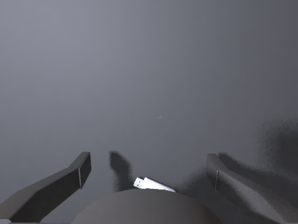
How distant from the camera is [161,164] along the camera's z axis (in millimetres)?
168

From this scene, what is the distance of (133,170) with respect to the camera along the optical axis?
0.17m

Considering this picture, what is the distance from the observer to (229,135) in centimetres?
16.2

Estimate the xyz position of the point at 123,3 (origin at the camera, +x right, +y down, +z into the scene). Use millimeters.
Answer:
(-18, -77, 138)

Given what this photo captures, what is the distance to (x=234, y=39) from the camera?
0.14m

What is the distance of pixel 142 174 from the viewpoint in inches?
6.70

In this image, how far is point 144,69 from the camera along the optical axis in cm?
14.9

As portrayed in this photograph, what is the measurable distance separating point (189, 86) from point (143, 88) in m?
0.04

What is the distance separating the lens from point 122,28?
14.2 centimetres

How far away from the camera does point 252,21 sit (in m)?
0.14

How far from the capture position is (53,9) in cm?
13.9

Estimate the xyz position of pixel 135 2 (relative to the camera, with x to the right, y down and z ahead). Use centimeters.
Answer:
(-1.0, -7.7, 13.8)

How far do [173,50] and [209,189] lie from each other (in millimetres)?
122

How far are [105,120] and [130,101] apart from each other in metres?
0.03

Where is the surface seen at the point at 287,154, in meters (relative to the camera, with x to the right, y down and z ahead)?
(0.117, 0.036, 0.166)
